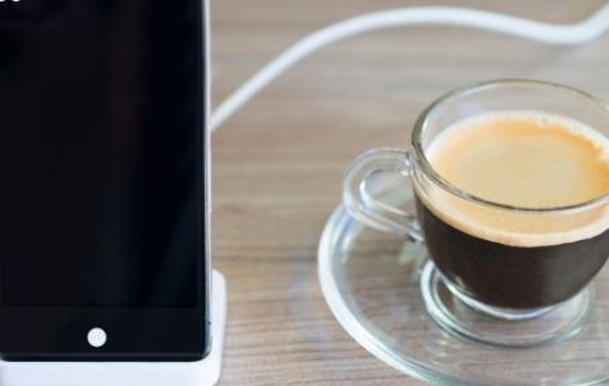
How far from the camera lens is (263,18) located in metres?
0.75

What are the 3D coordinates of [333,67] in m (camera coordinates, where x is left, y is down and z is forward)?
(-0.02, -0.08, 0.70)

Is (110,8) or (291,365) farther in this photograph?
(291,365)

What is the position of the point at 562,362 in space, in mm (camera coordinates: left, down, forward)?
(-111, 73, 476)

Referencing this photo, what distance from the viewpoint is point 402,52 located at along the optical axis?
71cm

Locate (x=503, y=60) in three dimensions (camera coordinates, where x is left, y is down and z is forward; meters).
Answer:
(-0.13, -0.08, 0.71)

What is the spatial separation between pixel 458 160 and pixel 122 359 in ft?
0.57

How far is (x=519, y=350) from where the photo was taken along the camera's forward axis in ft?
1.58

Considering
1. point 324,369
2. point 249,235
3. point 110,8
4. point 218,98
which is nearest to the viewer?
point 110,8

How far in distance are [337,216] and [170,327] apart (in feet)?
0.45

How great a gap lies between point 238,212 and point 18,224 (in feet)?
0.51

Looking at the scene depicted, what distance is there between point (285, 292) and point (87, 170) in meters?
0.13

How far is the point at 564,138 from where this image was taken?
52 cm

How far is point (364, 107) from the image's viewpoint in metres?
0.66

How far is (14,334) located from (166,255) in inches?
2.7

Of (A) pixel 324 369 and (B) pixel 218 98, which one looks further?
(B) pixel 218 98

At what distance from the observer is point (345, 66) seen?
2.29 ft

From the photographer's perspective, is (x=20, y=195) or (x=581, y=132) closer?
(x=20, y=195)

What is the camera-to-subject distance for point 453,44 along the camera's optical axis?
72 cm

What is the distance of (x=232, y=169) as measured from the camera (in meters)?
0.61

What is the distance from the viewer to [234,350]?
1.60 ft

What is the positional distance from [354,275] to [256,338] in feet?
0.21

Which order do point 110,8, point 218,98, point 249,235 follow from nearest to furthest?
point 110,8
point 249,235
point 218,98
